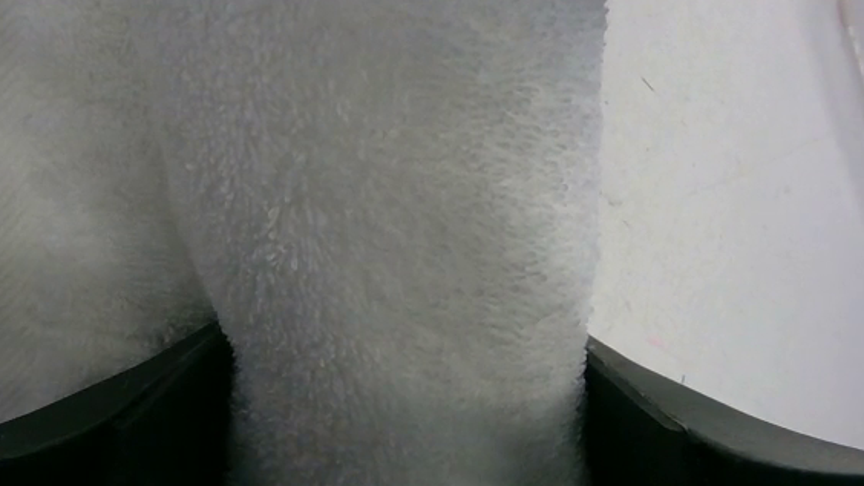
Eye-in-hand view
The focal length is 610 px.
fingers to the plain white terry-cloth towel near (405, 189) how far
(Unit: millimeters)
55
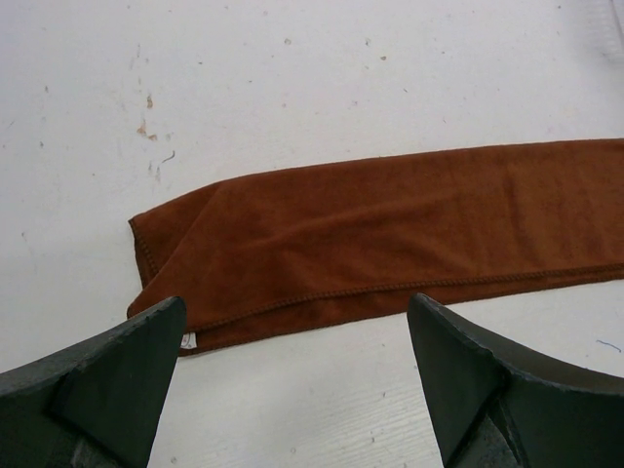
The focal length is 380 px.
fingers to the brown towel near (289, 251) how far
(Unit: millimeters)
192
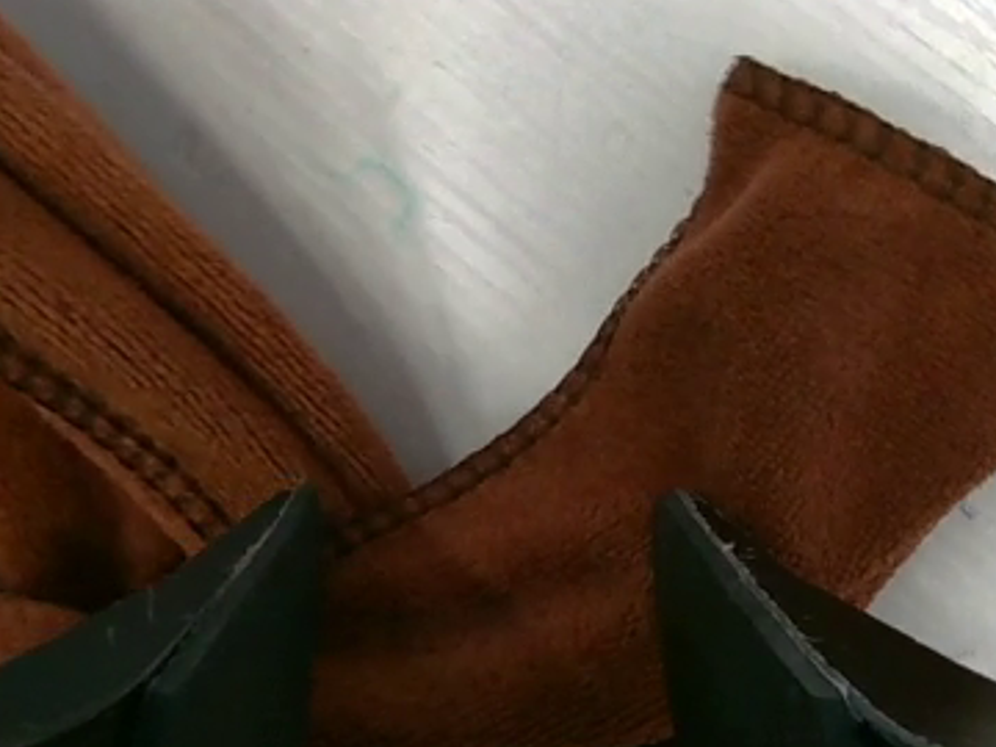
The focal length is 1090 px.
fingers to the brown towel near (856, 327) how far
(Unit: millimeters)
55
